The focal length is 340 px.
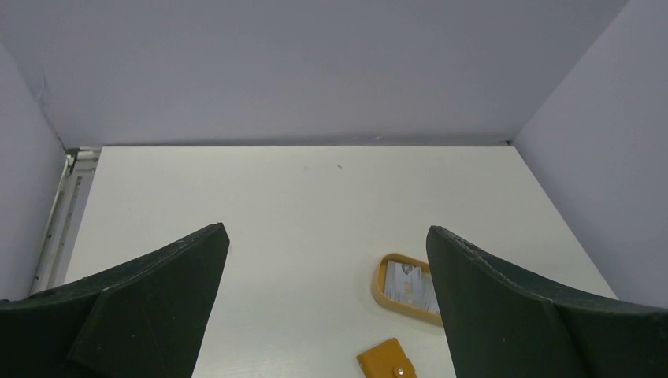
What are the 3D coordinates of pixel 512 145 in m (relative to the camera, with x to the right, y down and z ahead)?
(0.549, -0.151, 1.074)

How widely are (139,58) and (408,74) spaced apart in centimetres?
54.7

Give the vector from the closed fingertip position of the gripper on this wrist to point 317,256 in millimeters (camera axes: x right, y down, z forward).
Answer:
(-37, 110, 531)

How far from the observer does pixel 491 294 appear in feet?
0.282

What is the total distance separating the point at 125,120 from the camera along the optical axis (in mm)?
712

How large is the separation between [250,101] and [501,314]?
73.8 cm

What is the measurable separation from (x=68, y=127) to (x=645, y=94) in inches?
48.03

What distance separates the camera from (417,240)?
2.467 feet

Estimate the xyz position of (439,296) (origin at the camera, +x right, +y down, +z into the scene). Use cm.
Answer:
(3.9, 4.0, 13.2)

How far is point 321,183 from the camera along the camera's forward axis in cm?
79.7

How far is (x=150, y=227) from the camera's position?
648 millimetres

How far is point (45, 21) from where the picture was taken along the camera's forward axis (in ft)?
1.769

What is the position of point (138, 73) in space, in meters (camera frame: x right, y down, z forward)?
(-0.378, -0.225, 0.638)

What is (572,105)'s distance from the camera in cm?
88.4

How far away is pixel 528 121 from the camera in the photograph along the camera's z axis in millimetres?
1011

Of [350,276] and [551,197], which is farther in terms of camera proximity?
[551,197]

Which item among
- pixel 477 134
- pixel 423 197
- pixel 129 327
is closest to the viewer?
pixel 129 327

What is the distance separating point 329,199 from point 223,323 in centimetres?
33.4

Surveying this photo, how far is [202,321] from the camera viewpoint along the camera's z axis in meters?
0.124

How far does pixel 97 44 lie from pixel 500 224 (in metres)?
0.909

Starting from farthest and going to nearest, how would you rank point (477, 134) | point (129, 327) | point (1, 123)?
point (477, 134) → point (1, 123) → point (129, 327)

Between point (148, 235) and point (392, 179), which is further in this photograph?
point (392, 179)

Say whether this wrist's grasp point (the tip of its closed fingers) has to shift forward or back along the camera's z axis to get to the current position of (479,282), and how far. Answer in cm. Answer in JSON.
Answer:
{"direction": "back", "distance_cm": 5.6}

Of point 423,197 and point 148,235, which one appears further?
point 423,197

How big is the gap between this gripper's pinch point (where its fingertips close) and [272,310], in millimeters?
502

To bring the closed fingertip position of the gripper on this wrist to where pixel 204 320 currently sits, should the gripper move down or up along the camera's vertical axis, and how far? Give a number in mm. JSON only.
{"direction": "down", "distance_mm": 31}

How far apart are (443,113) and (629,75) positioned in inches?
15.95
